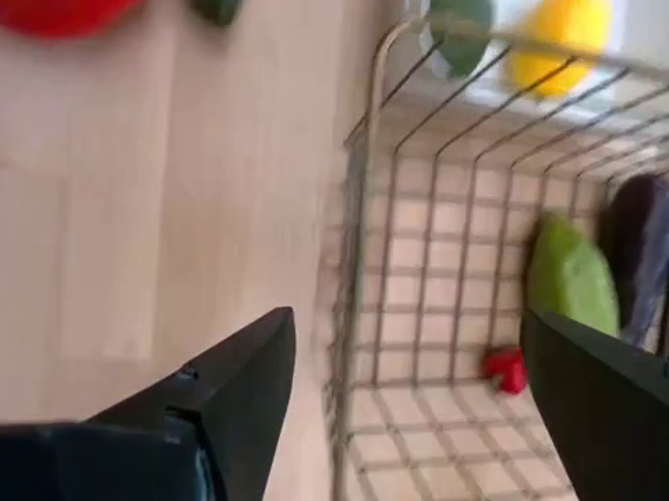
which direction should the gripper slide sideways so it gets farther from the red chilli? Left.
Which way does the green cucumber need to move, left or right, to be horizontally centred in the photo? Left.
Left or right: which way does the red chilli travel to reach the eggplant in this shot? Right.
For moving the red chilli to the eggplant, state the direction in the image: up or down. Up.
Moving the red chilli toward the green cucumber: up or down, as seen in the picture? Up.
